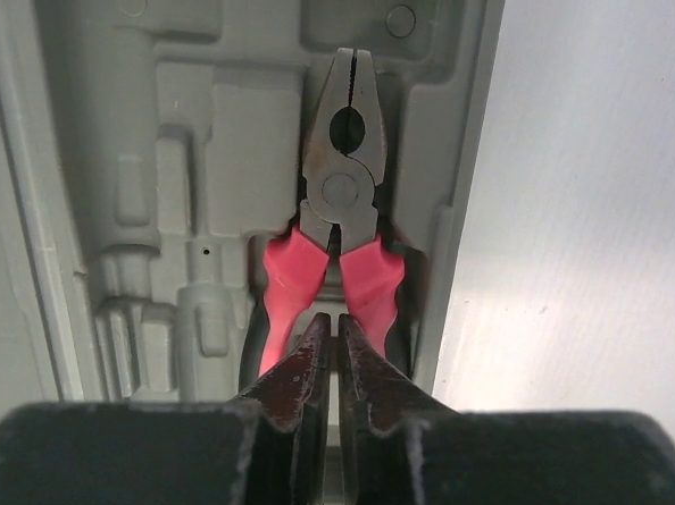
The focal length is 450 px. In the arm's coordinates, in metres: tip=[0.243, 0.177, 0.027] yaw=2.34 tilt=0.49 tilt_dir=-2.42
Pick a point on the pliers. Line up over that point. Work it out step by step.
Pliers: at (343, 146)
Going straight down, the gripper lands at: (333, 321)
Error right in the image ≈ 0.003 m
Error up in the image ≈ 0.058 m
Image right, in the arm's axes = (cos(yaw), sin(yaw)) = (cos(2.34), sin(2.34)) = (-0.696, 0.718)
Image up, in the arm's axes = (-sin(yaw), cos(yaw)) = (-0.718, -0.696)
Move = error right × image right + error up × image up = 0.003 × (-0.696, 0.718) + 0.058 × (-0.718, -0.696) = (-0.044, -0.038) m
New position = tip + move = (0.243, 0.177) + (-0.044, -0.038) = (0.199, 0.139) m
Distance to move = √((-0.044)² + (-0.038)²) = 0.058 m
Lined up already (within 0.02 m)? 0.058 ≥ 0.02, so no
